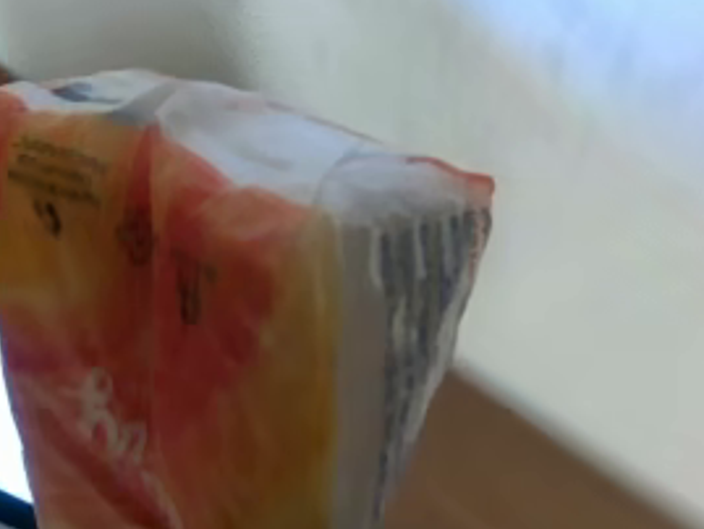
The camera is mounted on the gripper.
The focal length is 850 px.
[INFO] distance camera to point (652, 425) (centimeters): 37.3
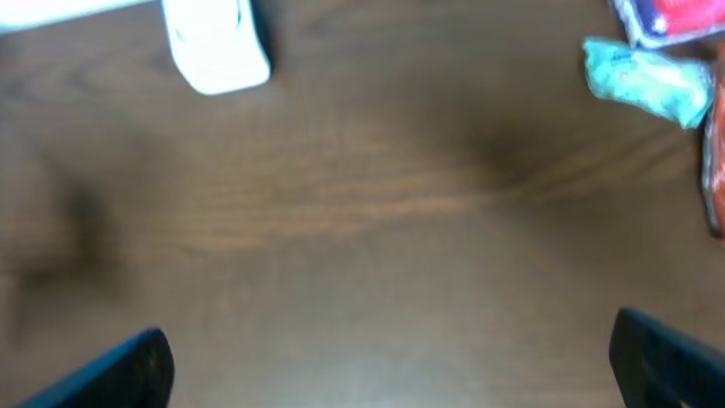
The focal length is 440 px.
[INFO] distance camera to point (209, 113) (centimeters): 50.3
